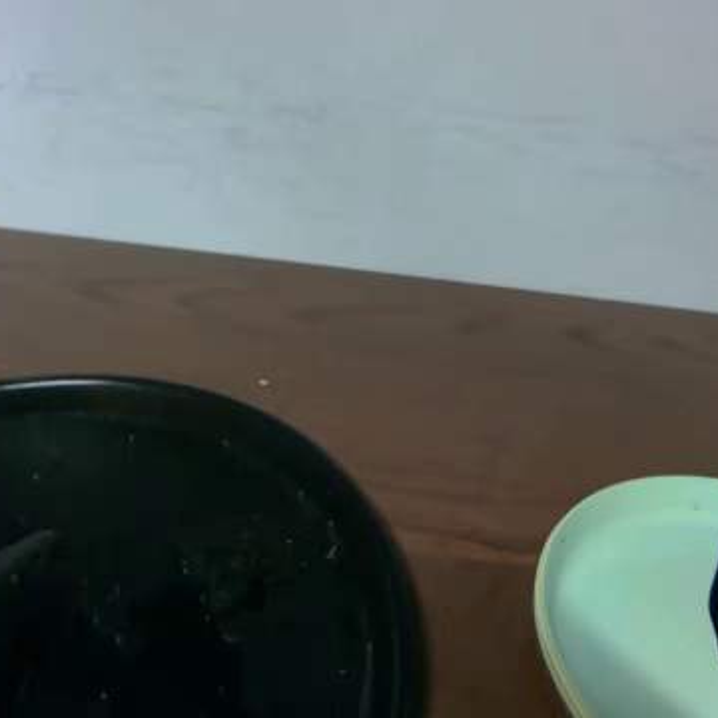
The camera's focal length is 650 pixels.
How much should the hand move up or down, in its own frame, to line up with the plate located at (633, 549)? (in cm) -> 14.9 down
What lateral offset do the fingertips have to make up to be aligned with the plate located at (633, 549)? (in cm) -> 12.2 right
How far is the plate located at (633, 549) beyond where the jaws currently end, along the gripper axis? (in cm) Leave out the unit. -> 18.0
